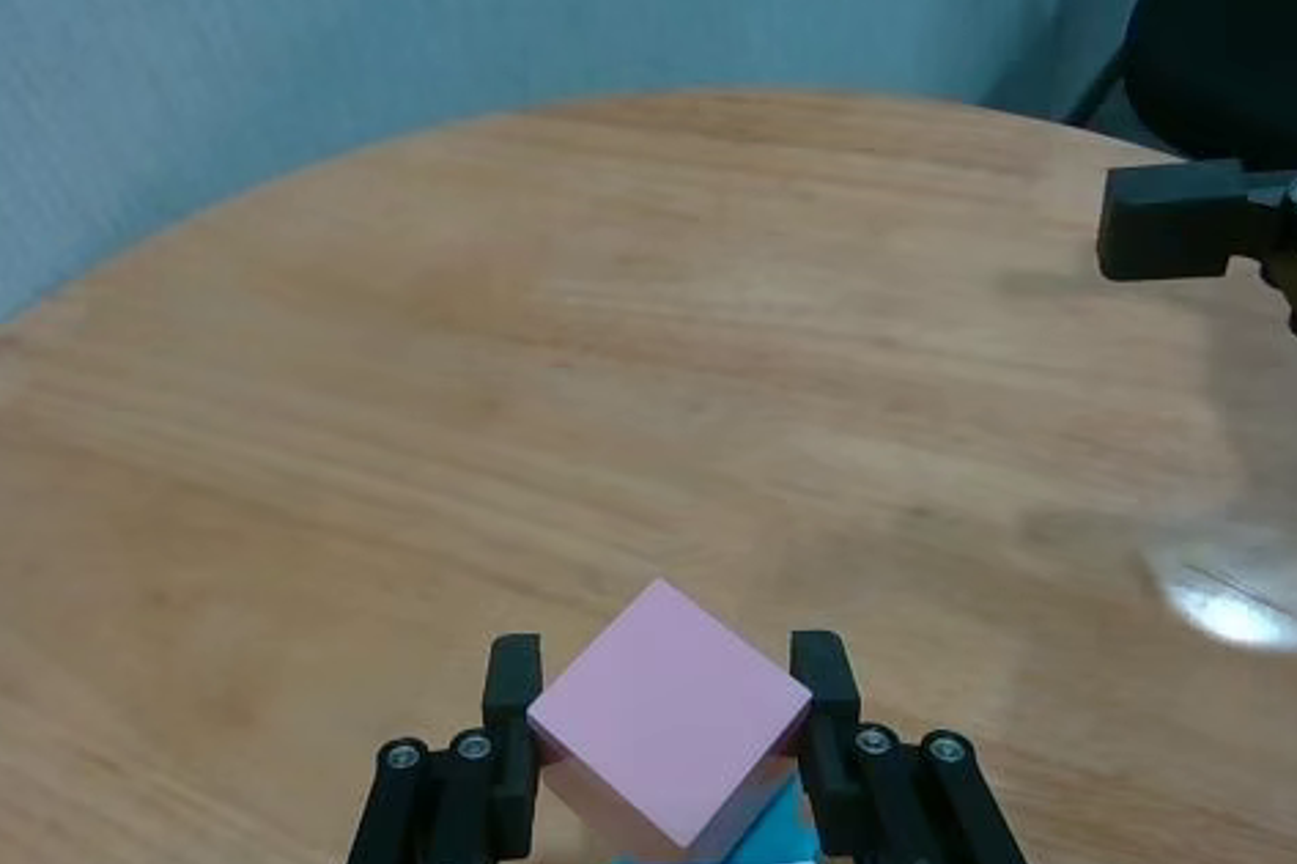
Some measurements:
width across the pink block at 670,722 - 35 millimetres
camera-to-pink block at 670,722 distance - 146 millimetres
